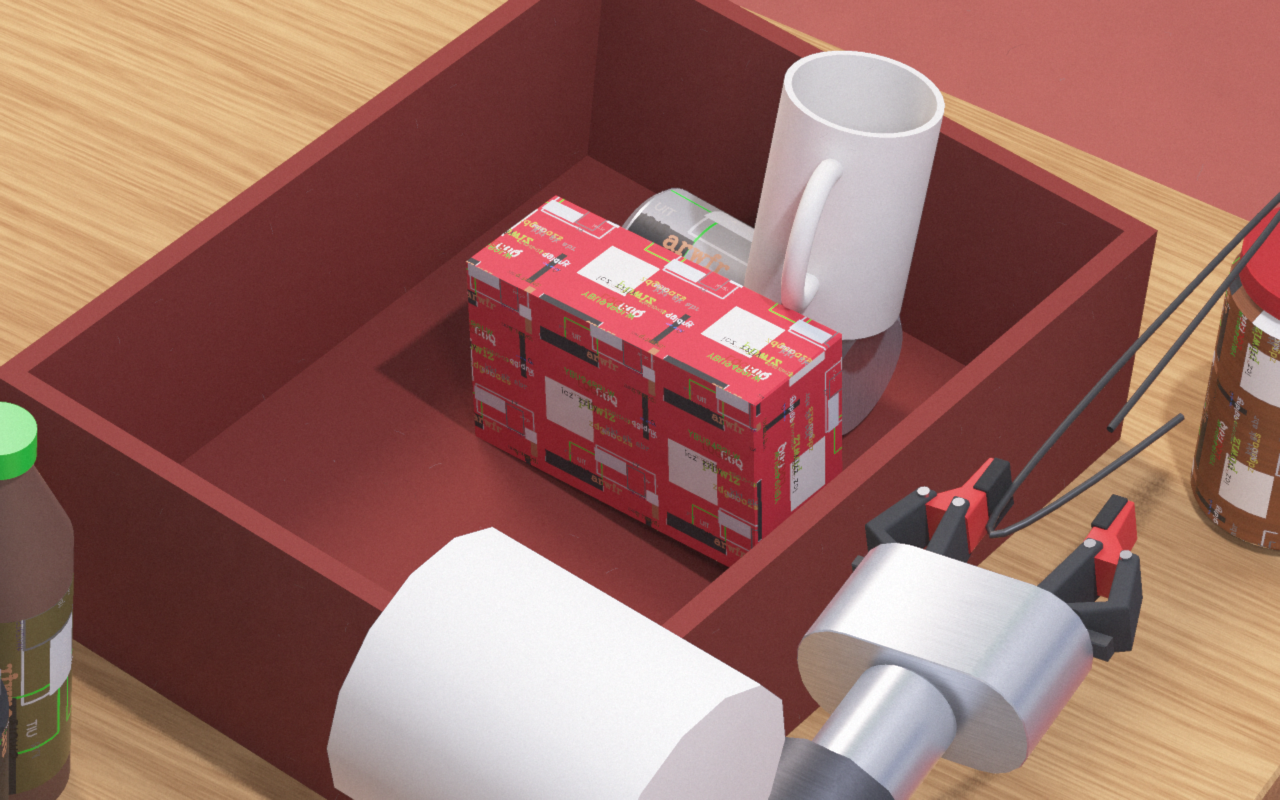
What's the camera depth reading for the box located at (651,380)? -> 2.38 metres.
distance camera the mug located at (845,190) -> 2.38 metres.
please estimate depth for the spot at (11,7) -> 2.68 metres.
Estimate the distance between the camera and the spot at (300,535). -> 2.42 metres.
